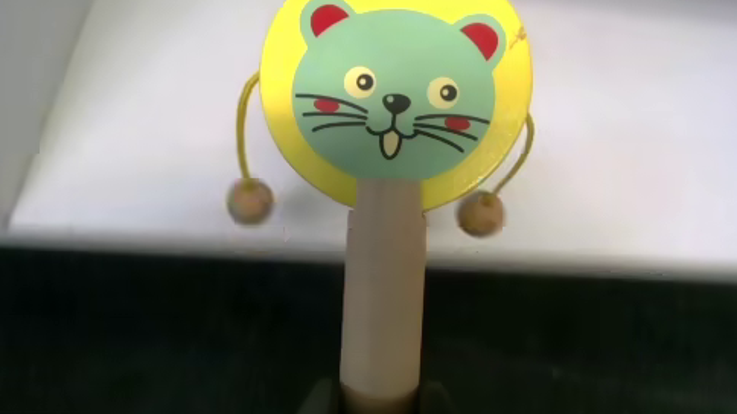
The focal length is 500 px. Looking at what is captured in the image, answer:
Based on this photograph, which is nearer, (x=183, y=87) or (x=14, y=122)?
(x=14, y=122)

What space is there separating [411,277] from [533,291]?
0.702 ft

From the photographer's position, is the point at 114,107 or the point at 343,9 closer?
the point at 343,9

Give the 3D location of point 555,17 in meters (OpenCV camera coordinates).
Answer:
(0.099, -0.100, 0.267)

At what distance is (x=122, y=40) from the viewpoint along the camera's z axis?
0.222 meters

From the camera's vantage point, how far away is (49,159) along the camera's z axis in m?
0.189

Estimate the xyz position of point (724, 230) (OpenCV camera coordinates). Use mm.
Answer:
(155, 10, 210)

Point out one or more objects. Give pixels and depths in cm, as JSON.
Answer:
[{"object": "rattle drum", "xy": [396, 82], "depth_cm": 9.3}]

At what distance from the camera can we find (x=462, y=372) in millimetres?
257

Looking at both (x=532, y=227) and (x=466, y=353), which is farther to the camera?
(x=466, y=353)

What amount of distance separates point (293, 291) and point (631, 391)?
193 millimetres

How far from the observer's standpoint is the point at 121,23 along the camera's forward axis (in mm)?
227

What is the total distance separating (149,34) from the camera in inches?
8.90

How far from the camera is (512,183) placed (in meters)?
0.210

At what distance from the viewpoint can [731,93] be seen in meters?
0.255

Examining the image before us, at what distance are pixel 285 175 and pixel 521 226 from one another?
0.096m

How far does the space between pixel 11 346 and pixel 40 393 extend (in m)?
0.030

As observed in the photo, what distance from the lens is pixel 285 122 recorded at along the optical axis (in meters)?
0.096
